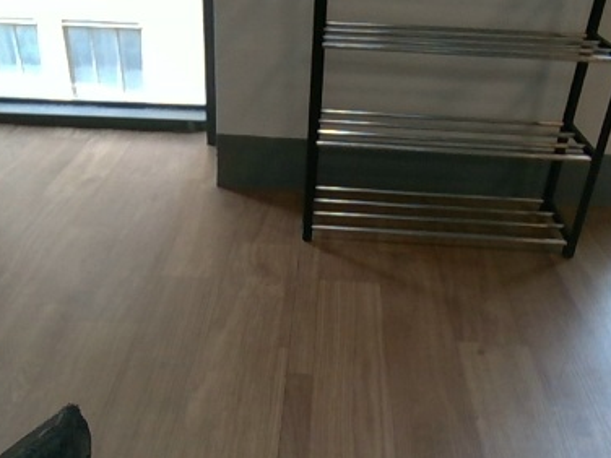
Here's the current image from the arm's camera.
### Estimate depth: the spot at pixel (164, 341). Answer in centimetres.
94.3 cm

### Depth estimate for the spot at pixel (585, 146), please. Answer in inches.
50.5 in

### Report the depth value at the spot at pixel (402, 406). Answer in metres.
0.826 m

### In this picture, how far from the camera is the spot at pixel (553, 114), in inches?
53.1 in

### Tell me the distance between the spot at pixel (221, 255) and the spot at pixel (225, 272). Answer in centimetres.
6.5 cm

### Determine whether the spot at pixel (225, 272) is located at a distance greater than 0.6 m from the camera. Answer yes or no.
yes

